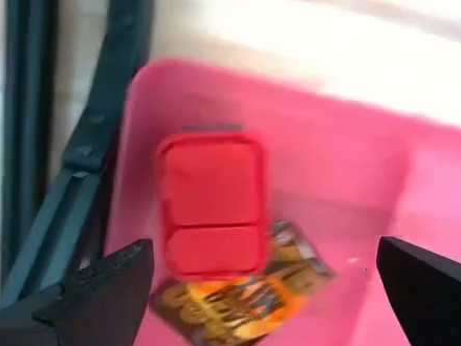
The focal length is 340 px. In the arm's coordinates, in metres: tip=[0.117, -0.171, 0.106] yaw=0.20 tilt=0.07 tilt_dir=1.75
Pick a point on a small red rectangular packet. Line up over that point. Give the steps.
Small red rectangular packet: pixel (213, 204)
Going straight down, the gripper lands at: (259, 211)
Offset right in the image: about -0.020 m
Offset up in the image: about 0.003 m
Image right, in the arm's axes = (cos(yaw), sin(yaw)) = (cos(0.20), sin(0.20)) = (0.980, 0.199)
Image up, in the arm's axes = (-sin(yaw), cos(yaw)) = (-0.199, 0.980)
Move = offset right * image right + offset up * image up = -0.020 * (0.980, 0.199) + 0.003 * (-0.199, 0.980) = (-0.020, -0.001) m
New position = tip + move = (0.117, -0.171) + (-0.020, -0.001) = (0.097, -0.172) m
Length of the move = sqrt((-0.020)^2 + (-0.001)^2) = 0.02002 m
Lined up before moving (within 0.02 m)? 0.02002 >= 0.02, so no
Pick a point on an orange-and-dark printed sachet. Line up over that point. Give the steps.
Orange-and-dark printed sachet: pixel (243, 294)
Going straight down, the gripper lands at: (259, 211)
Offset right in the image: about -0.005 m
Offset up in the image: about -0.082 m
Image right, in the arm's axes = (cos(yaw), sin(yaw)) = (cos(0.20), sin(0.20)) = (0.980, 0.199)
Image up, in the arm's axes = (-sin(yaw), cos(yaw)) = (-0.199, 0.980)
Move = offset right * image right + offset up * image up = -0.005 * (0.980, 0.199) + (-0.082) * (-0.199, 0.980) = (0.011, -0.081) m
New position = tip + move = (0.117, -0.171) + (0.011, -0.081) = (0.128, -0.252) m
Length of the move = sqrt(0.011^2 + (-0.081)^2) = 0.082 m
Lined up before moving (within 0.02 m)? 0.082 >= 0.02, so no
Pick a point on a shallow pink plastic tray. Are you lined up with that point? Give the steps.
Shallow pink plastic tray: pixel (442, 224)
Going straight down, the gripper lands at: (259, 211)
Offset right in the image: about 0.138 m
Offset up in the image: about -0.041 m
Image right, in the arm's axes = (cos(yaw), sin(yaw)) = (cos(0.20), sin(0.20)) = (0.980, 0.199)
Image up, in the arm's axes = (-sin(yaw), cos(yaw)) = (-0.199, 0.980)
Move = offset right * image right + offset up * image up = 0.138 * (0.980, 0.199) + (-0.041) * (-0.199, 0.980) = (0.143, -0.013) m
New position = tip + move = (0.117, -0.171) + (0.143, -0.013) = (0.260, -0.184) m
Length of the move = sqrt(0.143^2 + (-0.013)^2) = 0.144 m
Lined up (within 0.02 m)? 0.144 >= 0.02, so no
